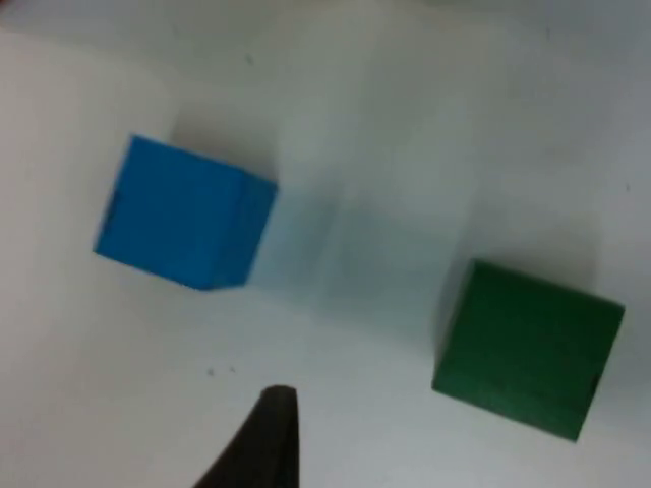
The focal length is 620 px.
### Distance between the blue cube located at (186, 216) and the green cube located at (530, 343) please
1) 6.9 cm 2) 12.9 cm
2) 12.9 cm

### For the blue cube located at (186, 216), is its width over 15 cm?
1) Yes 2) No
2) No

